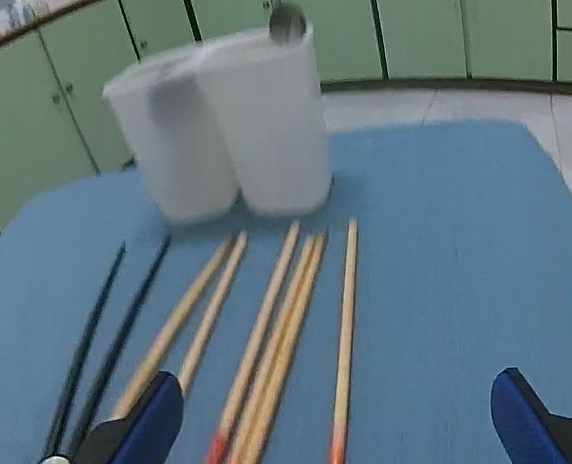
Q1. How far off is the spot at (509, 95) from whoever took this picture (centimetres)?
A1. 160.4

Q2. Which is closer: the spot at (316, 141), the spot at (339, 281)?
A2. spot at (339, 281)

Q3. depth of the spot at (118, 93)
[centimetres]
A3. 28.7

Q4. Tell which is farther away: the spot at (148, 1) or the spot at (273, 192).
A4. spot at (148, 1)

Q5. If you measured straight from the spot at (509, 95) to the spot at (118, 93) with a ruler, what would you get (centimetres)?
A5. 173.3

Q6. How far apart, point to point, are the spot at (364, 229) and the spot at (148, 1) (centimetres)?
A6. 198.3

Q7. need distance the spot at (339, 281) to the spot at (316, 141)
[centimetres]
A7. 10.3

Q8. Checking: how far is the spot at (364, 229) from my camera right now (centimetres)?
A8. 29.2

